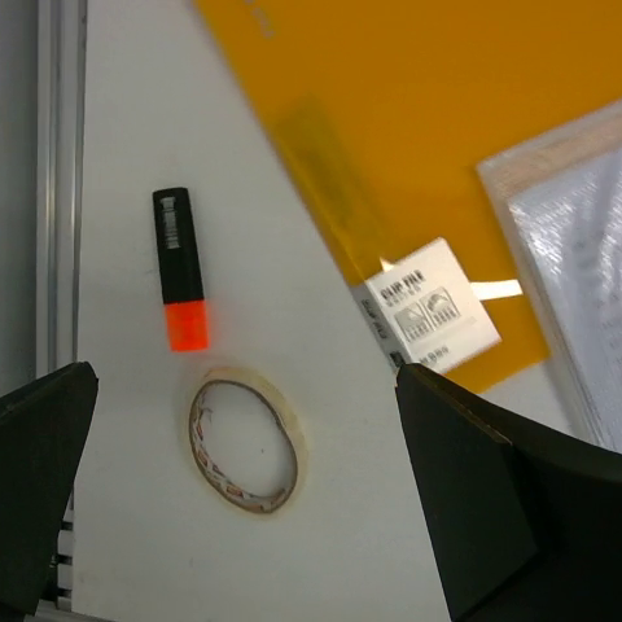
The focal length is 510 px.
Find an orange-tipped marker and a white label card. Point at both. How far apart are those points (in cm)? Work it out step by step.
Orange-tipped marker: at (180, 268), depth ≈ 32.0 cm
White label card: at (432, 315), depth ≈ 29.9 cm
Gap in the image plane ≈ 15.5 cm
Depth gap = 32.0 − 29.9 = 2.1 cm
Distance = √(gap in the image plane² + depth gap²) = √(15.5² + 2.1²) = 15.6 cm
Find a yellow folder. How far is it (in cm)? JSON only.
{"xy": [429, 130], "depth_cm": 29.3}
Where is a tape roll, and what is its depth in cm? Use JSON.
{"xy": [246, 445], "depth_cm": 34.3}
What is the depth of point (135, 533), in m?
0.37
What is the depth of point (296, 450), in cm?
32.5
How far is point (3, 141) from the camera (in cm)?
40.4
